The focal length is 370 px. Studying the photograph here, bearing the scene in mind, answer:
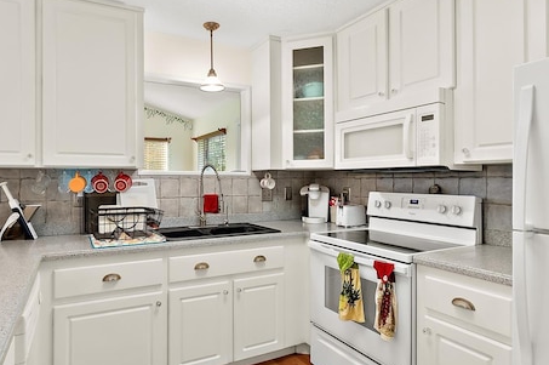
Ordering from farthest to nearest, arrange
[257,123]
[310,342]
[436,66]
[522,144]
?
1. [257,123]
2. [310,342]
3. [436,66]
4. [522,144]

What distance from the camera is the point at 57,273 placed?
1716 millimetres

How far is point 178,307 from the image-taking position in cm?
206

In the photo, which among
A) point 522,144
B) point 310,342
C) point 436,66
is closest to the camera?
point 522,144

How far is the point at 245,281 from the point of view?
2.28 m

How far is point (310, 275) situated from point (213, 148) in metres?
1.25

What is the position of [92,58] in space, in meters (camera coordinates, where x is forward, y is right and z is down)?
(2.05, -1.06, -0.72)

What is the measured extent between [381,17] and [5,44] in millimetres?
2133

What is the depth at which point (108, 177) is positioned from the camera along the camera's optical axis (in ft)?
7.77

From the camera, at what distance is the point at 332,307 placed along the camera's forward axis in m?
2.25

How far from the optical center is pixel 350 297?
2019 millimetres

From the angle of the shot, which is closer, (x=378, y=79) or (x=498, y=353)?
(x=498, y=353)

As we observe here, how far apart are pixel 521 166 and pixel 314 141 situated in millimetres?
1580

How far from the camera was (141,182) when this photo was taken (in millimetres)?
2460

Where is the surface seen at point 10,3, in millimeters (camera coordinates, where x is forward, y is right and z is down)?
(1835, -1401, -951)

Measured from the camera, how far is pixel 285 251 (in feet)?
8.05

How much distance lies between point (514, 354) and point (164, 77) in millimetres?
2484

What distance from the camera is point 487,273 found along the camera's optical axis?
1504 mm

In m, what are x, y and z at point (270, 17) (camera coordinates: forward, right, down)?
(2.42, -0.03, -1.08)

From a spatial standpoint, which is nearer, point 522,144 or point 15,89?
point 522,144

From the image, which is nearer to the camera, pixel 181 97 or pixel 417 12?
pixel 417 12

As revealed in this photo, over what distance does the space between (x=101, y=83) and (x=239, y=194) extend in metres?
1.31

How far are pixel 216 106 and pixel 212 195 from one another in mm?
760
